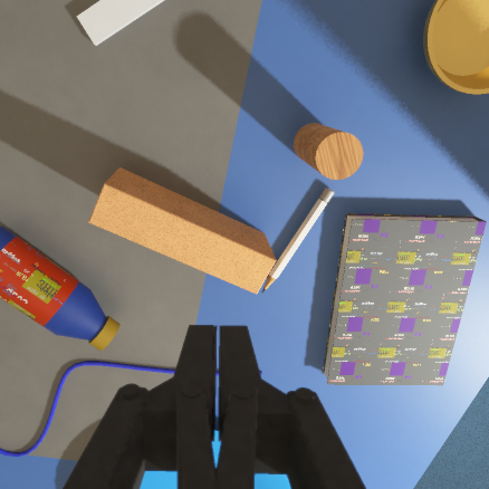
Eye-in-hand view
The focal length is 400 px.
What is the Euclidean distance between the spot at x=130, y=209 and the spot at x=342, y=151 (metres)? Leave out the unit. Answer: 0.16
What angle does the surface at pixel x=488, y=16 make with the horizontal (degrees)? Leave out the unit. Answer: 0
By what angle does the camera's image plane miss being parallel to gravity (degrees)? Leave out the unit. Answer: 67
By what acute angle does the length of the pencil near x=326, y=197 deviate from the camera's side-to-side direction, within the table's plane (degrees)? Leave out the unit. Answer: 59
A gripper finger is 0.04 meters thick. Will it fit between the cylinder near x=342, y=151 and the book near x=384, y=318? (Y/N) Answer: Y
